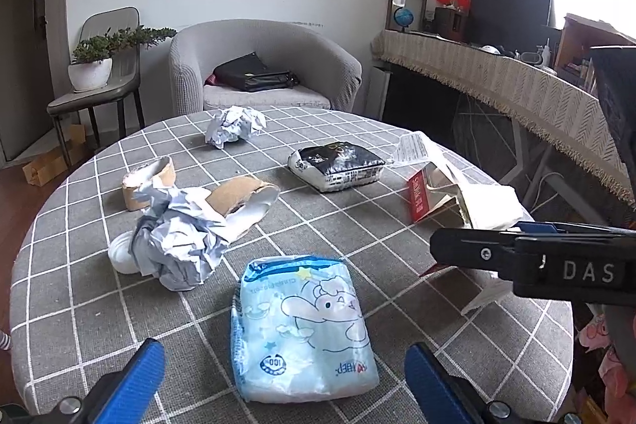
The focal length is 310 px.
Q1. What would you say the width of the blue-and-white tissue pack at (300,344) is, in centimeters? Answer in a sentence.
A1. To grasp the blue-and-white tissue pack at (300,344), the gripper must open about 5.9 cm.

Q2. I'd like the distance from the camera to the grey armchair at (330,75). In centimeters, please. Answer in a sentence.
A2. From where the picture was taken, the grey armchair at (330,75) is about 103.8 cm away.

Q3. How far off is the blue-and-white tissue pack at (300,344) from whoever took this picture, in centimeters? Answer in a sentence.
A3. Seen from the camera, the blue-and-white tissue pack at (300,344) lies at a depth of 12.5 cm.

